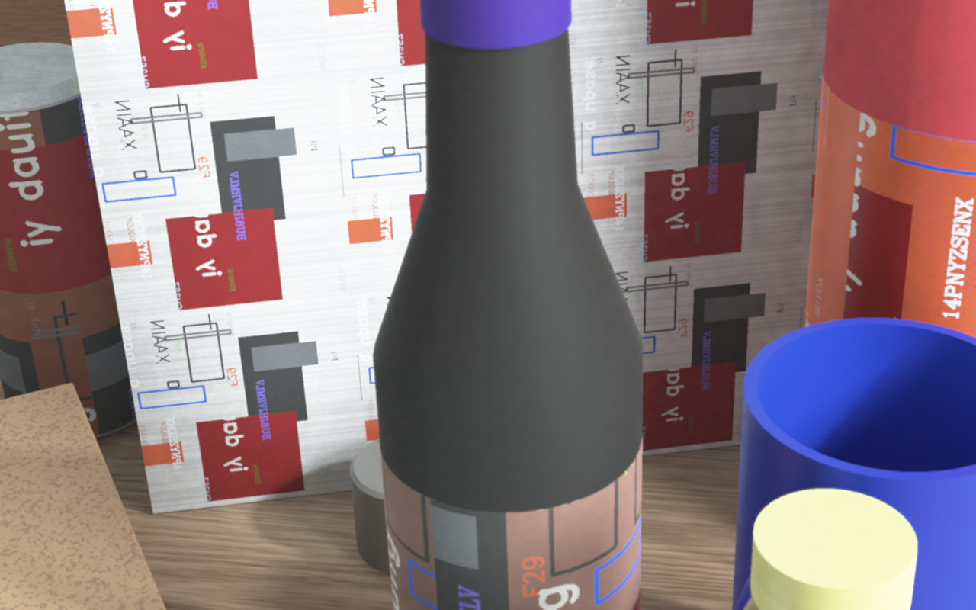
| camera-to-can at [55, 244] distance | 536mm |
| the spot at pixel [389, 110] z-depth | 483mm |
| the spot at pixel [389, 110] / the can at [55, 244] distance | 131mm |
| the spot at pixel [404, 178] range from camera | 494mm |
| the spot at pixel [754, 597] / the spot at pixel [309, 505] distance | 259mm |
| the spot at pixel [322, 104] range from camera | 479mm |
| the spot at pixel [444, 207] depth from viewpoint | 333mm |
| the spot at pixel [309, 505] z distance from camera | 543mm |
